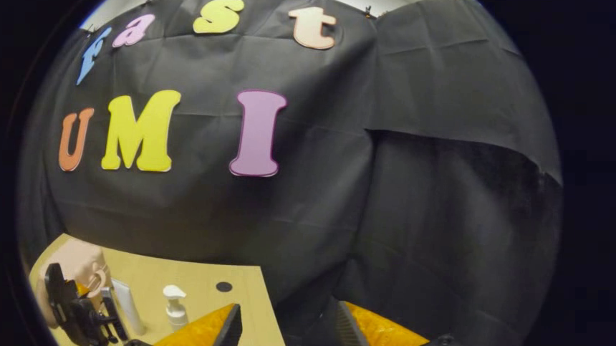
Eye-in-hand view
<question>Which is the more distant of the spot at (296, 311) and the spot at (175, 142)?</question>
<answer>The spot at (296, 311)</answer>
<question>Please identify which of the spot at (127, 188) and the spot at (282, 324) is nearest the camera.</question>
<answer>The spot at (127, 188)</answer>
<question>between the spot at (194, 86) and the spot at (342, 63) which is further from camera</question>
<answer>The spot at (342, 63)</answer>
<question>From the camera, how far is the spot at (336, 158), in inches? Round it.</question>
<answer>36 inches</answer>
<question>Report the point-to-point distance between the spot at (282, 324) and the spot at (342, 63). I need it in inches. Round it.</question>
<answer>53 inches</answer>
